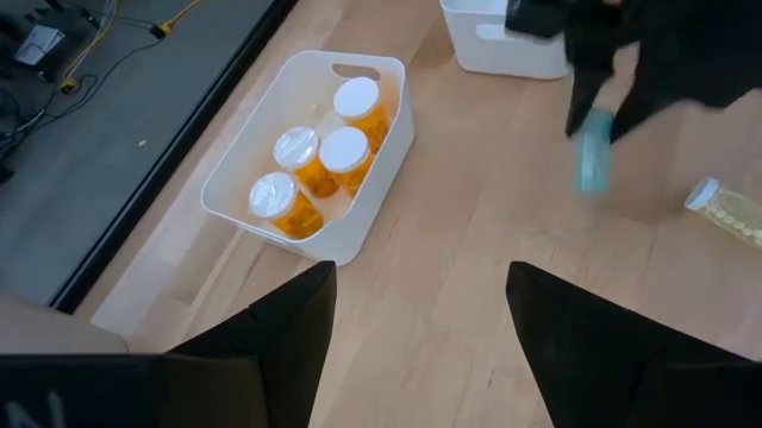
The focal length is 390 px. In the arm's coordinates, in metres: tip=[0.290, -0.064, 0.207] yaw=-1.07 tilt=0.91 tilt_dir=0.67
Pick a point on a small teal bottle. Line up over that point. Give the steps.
Small teal bottle: at (593, 134)
Going straight down, the gripper lands at: (462, 389)
Error right in the image: about 0.122 m
Error up in the image: about 0.167 m
Image right, in the arm's axes = (cos(yaw), sin(yaw)) = (cos(-1.07), sin(-1.07)) = (0.480, -0.877)
Image up, in the arm's axes = (-sin(yaw), cos(yaw)) = (0.877, 0.480)
Move = error right * image right + error up * image up = 0.122 * (0.480, -0.877) + 0.167 * (0.877, 0.480) = (0.205, -0.027) m
Goal = tip + move = (0.290, -0.064) + (0.205, -0.027) = (0.495, -0.091) m
Distance to move = sqrt(0.205^2 + (-0.027)^2) = 0.207 m
Lined up to begin with (within 0.02 m)? 0.207 >= 0.02, so no
